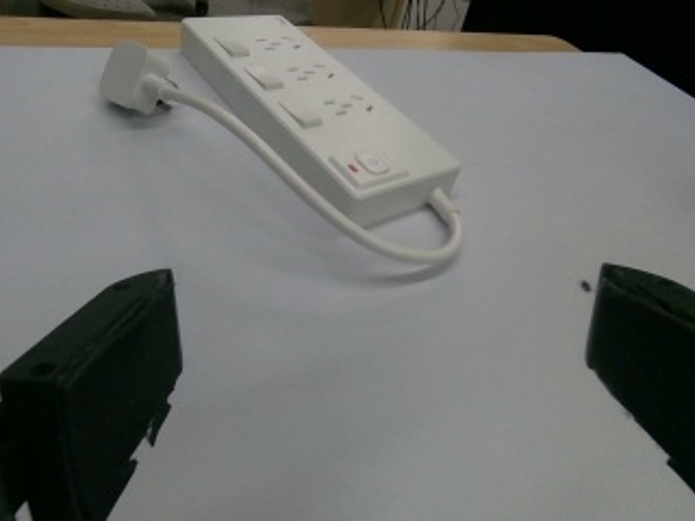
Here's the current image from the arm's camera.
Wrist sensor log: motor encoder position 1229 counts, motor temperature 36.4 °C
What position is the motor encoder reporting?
The motor encoder is reporting 1229 counts.
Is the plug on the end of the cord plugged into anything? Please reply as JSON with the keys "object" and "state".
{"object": "plug", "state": "unplugged"}
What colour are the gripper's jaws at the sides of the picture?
The gripper's jaws are black.
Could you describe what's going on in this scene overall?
A power strip with several sockets and switches lies on a pale tabletop, its short cord curving back so the plug rests beside it. Two gripper jaws reach in from the left and right, with open space between them. Some cables and other things can be partly seen in the background beyond the table.
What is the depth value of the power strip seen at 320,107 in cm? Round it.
29 cm.
